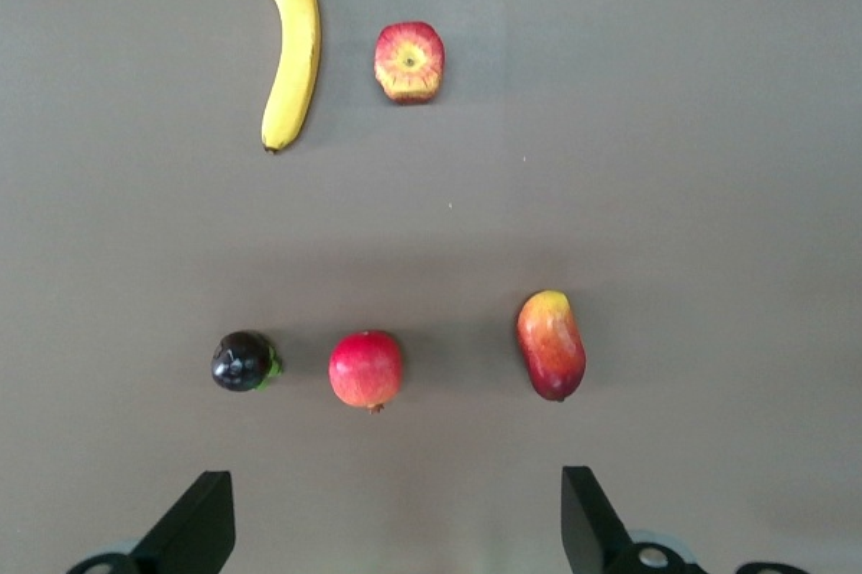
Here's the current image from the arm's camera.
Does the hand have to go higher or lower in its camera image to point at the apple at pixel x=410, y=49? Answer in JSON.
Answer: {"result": "up"}
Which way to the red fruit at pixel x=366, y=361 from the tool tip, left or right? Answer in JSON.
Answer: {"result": "left"}
